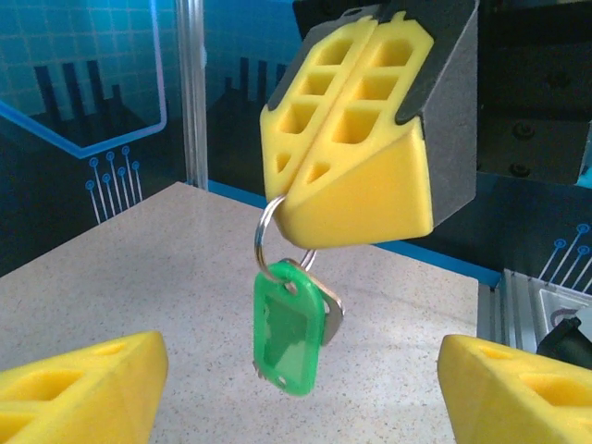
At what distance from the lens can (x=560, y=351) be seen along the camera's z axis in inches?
14.94

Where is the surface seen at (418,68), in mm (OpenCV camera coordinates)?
(29, -36, 85)

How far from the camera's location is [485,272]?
706 millimetres

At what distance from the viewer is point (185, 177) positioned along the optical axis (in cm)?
90.6

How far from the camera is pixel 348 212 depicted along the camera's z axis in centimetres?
8.7

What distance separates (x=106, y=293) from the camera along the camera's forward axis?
553 mm

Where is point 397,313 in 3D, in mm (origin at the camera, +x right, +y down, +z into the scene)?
(163, 147, 577)

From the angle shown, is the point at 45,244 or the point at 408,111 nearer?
the point at 408,111

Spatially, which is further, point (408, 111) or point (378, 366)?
point (378, 366)

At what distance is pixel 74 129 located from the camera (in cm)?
60.3

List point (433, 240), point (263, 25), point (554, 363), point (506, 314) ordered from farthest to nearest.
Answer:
point (433, 240), point (263, 25), point (506, 314), point (554, 363)

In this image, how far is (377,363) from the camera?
490mm

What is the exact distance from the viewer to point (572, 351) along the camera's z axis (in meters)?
0.369

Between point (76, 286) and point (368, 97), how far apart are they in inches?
23.83

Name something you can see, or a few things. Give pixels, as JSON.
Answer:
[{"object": "keyring", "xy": [266, 232]}]

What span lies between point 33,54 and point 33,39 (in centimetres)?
2.0

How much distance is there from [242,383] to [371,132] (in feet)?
1.431

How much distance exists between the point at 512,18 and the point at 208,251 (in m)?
0.618
